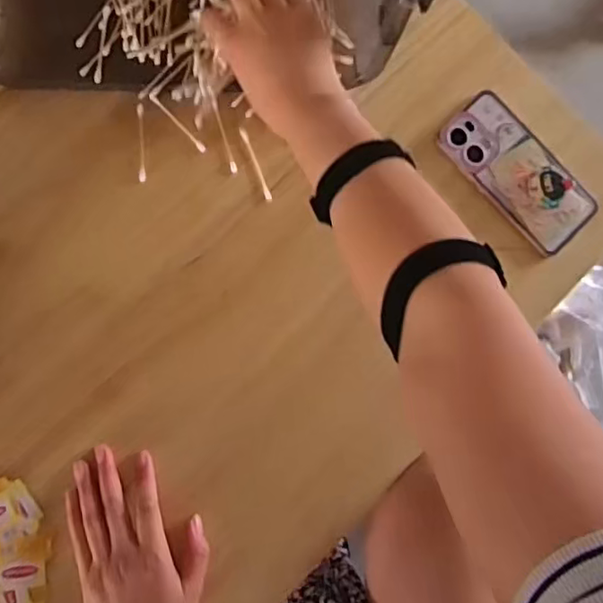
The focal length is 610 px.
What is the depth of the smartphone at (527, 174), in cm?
58.1
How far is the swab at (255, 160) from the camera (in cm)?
56.4
